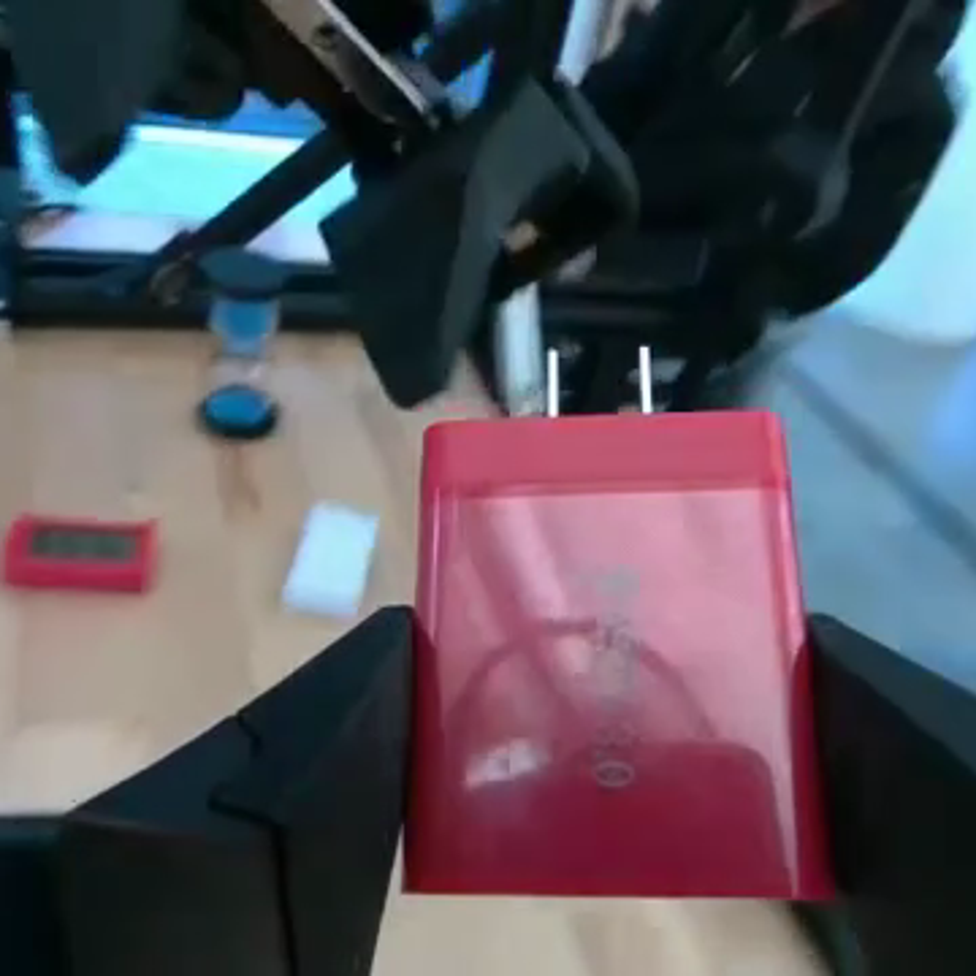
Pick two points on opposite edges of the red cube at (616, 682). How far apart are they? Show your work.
Actual size ≈ 5.4 cm
Opposite edges: (616, 418), (616, 896)
Apparent size = 896 - 418 = 478 px
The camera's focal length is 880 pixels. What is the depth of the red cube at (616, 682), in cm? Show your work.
Depth = focal length · actual size / apparent size = 880 · 5.4 / 478 = 9.9 cm
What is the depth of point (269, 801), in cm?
6.2
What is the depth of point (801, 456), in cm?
222.0
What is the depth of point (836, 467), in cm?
222.2
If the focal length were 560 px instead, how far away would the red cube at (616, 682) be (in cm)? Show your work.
Depth = focal length · actual size / apparent size = 560 · 5.4 / 478 = 6.3 cm
